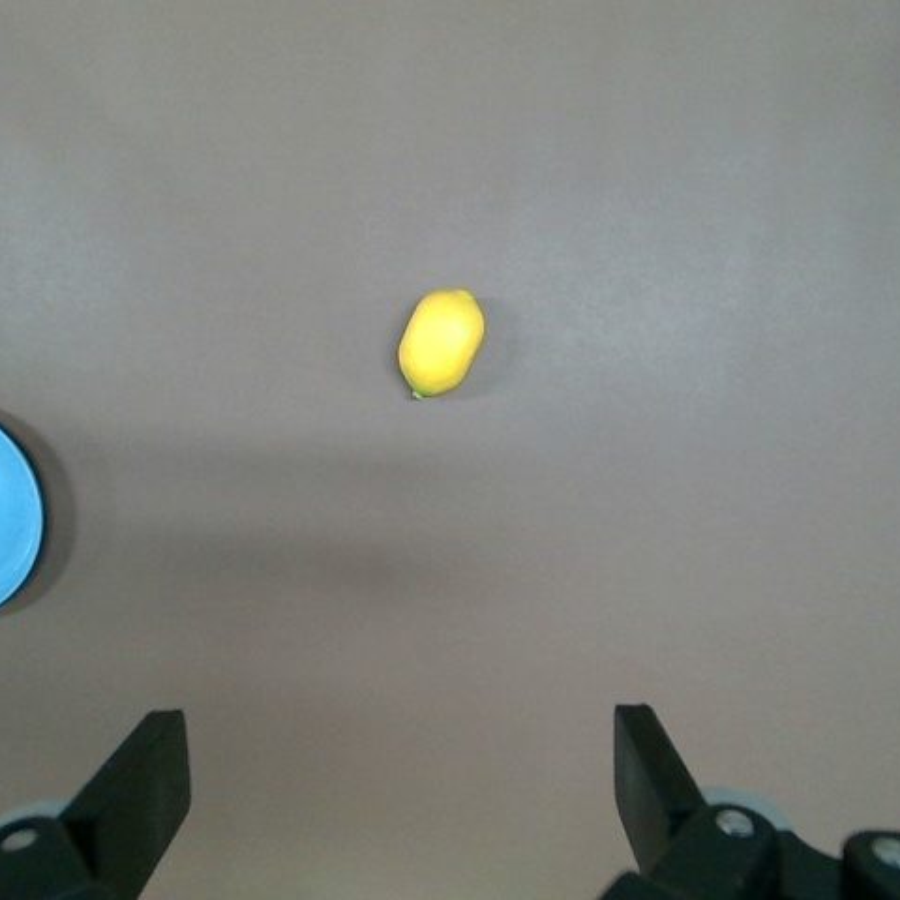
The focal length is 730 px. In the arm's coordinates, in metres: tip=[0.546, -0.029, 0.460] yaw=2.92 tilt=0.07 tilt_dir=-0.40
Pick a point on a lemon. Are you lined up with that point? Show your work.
Lemon: at (443, 332)
Going straight down, the gripper lands at: (472, 467)
Offset right in the picture ≈ -0.018 m
Offset up in the picture ≈ 0.110 m
Picture right, in the arm's axes = (cos(yaw), sin(yaw)) = (cos(2.92), sin(2.92)) = (-0.976, 0.220)
Picture up, in the arm's axes = (-sin(yaw), cos(yaw)) = (-0.220, -0.976)
Move = offset right * picture right + offset up * picture up = -0.018 * (-0.976, 0.220) + 0.110 * (-0.220, -0.976) = (-0.007, -0.111) m
Goal = tip + move = (0.546, -0.029) + (-0.007, -0.111) = (0.539, -0.140) m
Distance to move = sqrt((-0.007)^2 + (-0.111)^2) = 0.111 m
Lined up (within 0.02 m)? 0.111 >= 0.02, so no
